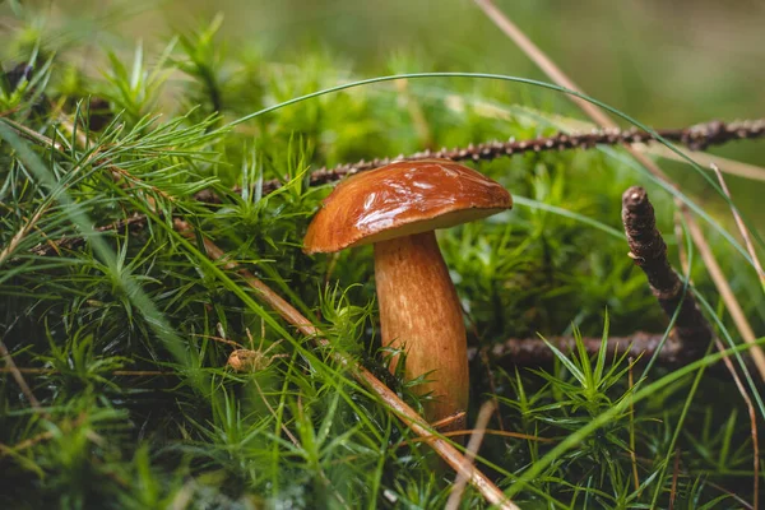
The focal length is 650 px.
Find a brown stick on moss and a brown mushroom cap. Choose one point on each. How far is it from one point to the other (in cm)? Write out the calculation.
Brown stick on moss: pixel (663, 273), depth ≈ 16.1 cm
Brown mushroom cap: pixel (403, 203), depth ≈ 14.8 cm
Difference across the image ≈ 6.7 cm
Depth difference = 16.1 − 14.8 = 1.3 cm
Total distance = √(difference across the image² + depth difference²) = √(6.7² + 1.3²) = 6.8 cm
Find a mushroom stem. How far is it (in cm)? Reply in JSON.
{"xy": [423, 320], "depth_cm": 16.8}
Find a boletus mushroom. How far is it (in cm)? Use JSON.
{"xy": [413, 262], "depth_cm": 17.1}
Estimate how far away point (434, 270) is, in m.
0.172
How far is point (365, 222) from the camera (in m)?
0.149
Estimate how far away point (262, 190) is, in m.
0.173
